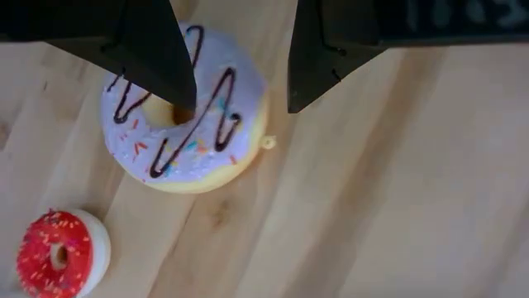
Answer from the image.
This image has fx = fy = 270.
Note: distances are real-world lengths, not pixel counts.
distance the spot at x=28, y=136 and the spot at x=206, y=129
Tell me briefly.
15.0 cm

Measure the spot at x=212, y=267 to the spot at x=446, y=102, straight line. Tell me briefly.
approx 14.2 cm

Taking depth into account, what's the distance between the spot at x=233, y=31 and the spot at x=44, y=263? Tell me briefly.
The distance is about 16.7 cm.

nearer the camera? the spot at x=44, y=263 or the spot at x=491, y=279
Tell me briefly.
Closer: the spot at x=491, y=279

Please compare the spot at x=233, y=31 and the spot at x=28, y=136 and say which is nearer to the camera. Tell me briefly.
The spot at x=233, y=31 is nearer the lens.

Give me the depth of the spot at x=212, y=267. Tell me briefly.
About 14.1 cm.

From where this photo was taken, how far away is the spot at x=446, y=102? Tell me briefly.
Around 12.4 cm.

